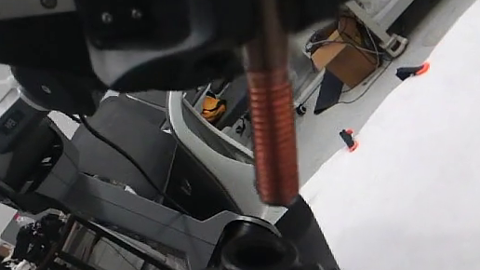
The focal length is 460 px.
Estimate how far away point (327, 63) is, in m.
2.42
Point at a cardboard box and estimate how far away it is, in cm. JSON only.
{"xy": [349, 63], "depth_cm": 242.2}
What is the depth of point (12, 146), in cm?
42.1
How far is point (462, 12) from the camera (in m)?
2.08
